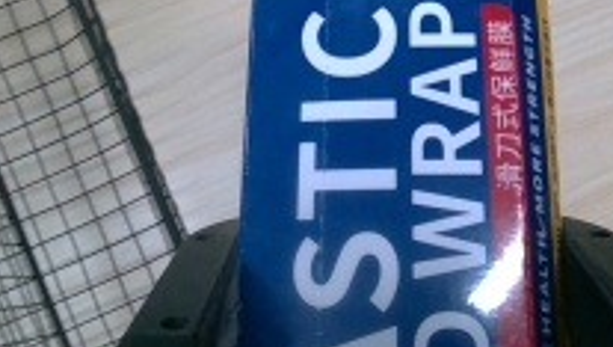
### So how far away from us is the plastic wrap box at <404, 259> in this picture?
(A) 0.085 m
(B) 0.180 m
A

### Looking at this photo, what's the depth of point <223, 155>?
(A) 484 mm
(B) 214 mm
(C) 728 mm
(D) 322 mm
D

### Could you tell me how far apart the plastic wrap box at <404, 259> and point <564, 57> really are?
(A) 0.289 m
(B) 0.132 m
A

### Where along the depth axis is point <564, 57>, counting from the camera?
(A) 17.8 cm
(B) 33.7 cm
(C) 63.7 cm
B

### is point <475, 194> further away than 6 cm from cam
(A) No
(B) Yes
B

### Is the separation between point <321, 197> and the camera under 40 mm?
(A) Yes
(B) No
B

